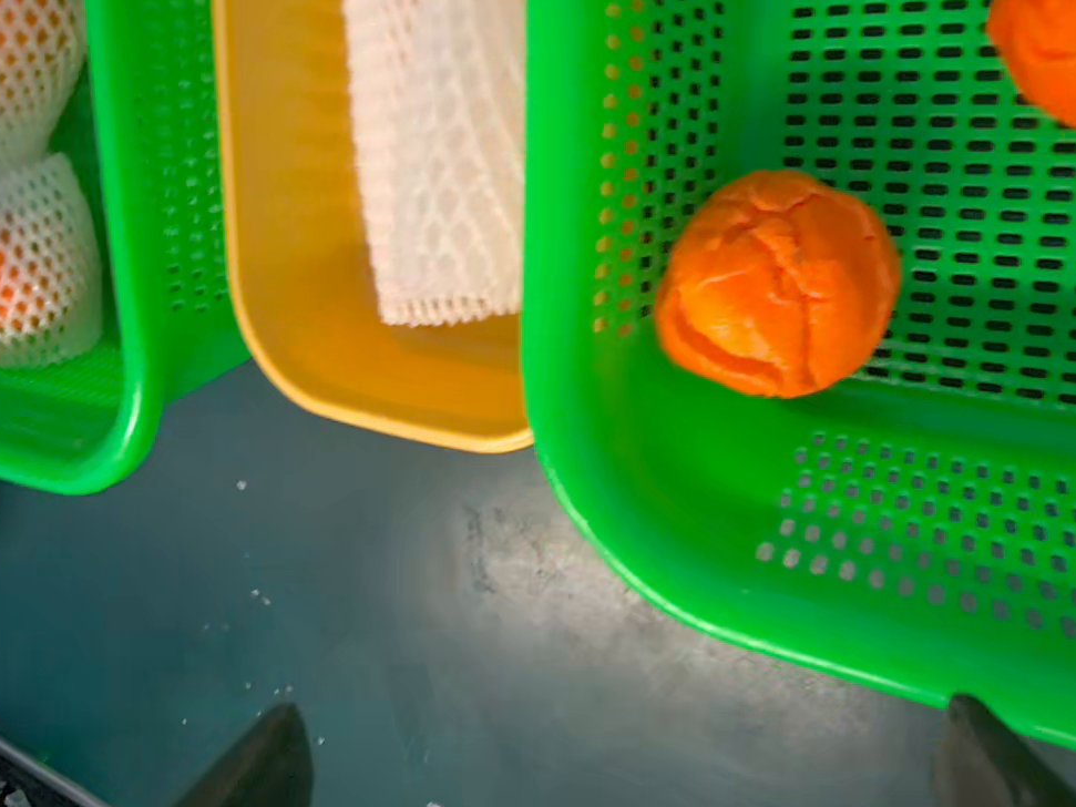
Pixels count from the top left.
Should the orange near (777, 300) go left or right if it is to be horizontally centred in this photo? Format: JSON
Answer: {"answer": "left"}
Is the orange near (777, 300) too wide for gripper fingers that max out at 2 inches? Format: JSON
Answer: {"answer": true}
